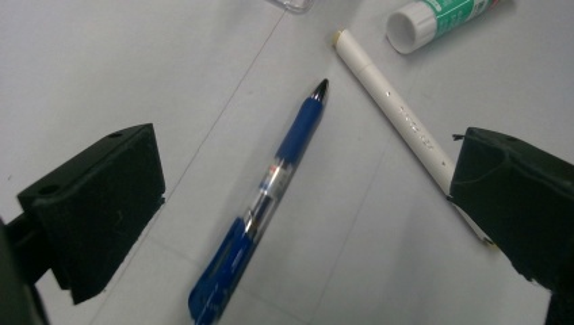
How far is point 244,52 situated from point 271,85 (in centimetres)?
2.7

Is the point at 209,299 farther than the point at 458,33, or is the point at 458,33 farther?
the point at 458,33

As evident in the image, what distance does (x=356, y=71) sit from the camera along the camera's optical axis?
169 mm

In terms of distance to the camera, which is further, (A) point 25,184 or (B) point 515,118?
(B) point 515,118

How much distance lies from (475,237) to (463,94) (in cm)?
8.5

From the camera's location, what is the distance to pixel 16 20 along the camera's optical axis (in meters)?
0.172

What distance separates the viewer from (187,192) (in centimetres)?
15.4

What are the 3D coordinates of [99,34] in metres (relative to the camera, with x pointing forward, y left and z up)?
(0.173, 0.111, 0.076)

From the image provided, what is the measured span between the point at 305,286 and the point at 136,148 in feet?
0.352

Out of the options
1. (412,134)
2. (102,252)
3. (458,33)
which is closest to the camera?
(102,252)

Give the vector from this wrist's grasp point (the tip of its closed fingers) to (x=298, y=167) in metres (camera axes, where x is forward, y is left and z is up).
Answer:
(0.053, -0.001, -0.007)

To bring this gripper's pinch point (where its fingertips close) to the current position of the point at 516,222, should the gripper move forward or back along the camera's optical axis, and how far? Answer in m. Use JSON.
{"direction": "back", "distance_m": 0.041}

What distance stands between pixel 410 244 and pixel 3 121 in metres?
0.227

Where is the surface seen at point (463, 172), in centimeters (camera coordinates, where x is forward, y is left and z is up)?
(8.1, -4.9, -0.3)

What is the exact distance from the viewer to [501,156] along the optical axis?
0.229 ft

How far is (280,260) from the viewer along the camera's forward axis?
0.486ft

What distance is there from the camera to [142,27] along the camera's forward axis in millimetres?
176

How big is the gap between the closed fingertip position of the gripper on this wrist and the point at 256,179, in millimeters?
56

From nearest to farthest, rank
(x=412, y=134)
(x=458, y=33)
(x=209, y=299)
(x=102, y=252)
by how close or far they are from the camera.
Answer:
(x=102, y=252) → (x=209, y=299) → (x=412, y=134) → (x=458, y=33)

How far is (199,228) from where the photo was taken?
15.0 cm

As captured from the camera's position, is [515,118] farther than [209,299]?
Yes

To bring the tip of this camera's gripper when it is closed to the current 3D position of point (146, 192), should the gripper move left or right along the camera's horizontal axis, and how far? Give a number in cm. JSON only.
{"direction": "left", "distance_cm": 4.3}

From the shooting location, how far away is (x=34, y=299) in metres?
0.043

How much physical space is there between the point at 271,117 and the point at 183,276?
9.5cm

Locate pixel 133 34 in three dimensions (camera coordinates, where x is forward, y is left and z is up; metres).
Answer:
(0.174, 0.092, 0.077)

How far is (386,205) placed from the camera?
15.8 centimetres

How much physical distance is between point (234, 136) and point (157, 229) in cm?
6.2
